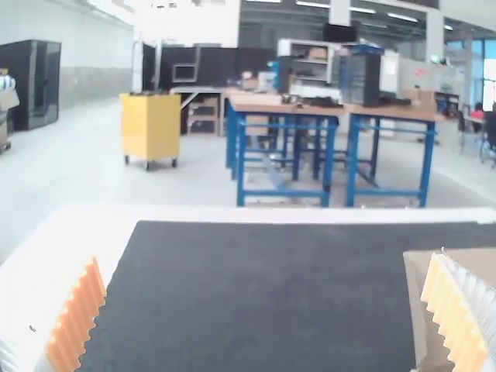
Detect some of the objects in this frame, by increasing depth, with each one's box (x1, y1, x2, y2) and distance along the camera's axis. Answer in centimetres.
cardboard box: [403, 248, 496, 372]; 37.4 cm
black mat: [79, 222, 496, 372]; 66.9 cm
black computer tower: [346, 53, 381, 107]; 304.4 cm
blue workbench: [226, 99, 343, 207]; 340.3 cm
blue workbench: [346, 108, 436, 207]; 340.8 cm
black computer tower: [277, 56, 293, 95]; 411.0 cm
white shelf unit: [277, 39, 339, 86]; 465.2 cm
yellow tool cart: [120, 93, 181, 170]; 477.1 cm
cardboard box: [308, 47, 328, 60]; 499.3 cm
cardboard box: [243, 78, 258, 90]; 530.7 cm
black computer tower: [0, 40, 61, 131]; 631.6 cm
black chair: [457, 111, 470, 152]; 712.8 cm
cardboard box: [203, 97, 219, 107]; 745.2 cm

